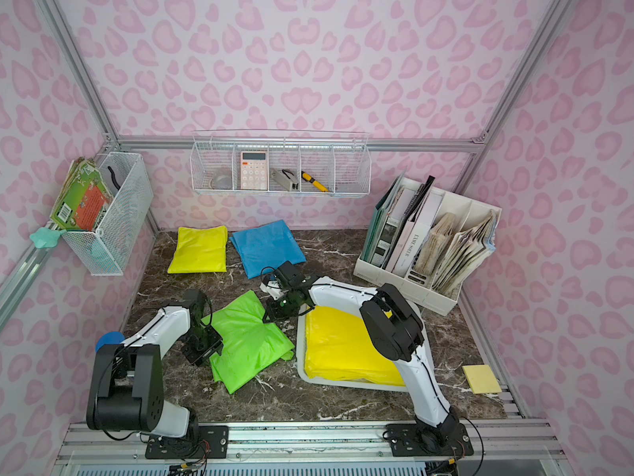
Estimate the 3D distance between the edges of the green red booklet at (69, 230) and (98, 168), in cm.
17.7
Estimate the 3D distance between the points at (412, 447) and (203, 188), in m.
0.95
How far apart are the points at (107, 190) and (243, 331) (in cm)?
56.5
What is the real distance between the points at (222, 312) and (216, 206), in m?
0.45
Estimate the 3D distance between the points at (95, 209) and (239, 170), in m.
0.43
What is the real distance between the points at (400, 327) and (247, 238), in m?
0.72
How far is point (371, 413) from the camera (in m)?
0.79
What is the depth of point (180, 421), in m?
0.62
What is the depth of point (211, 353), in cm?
79.9
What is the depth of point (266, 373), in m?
0.86
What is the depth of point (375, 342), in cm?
59.9
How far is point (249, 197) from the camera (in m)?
1.16
